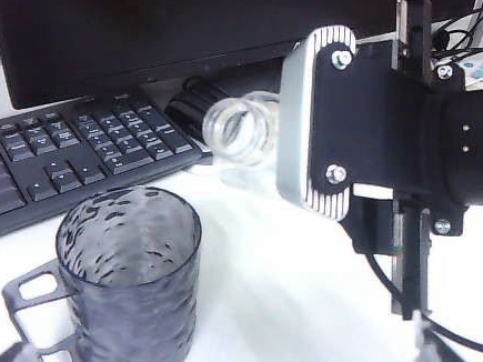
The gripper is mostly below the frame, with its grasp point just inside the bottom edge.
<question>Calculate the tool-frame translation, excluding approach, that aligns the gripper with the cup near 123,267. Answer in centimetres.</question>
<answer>Left by 9.4 centimetres and down by 15.8 centimetres</answer>
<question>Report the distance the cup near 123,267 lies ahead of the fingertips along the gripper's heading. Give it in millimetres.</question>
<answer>About 197 millimetres</answer>
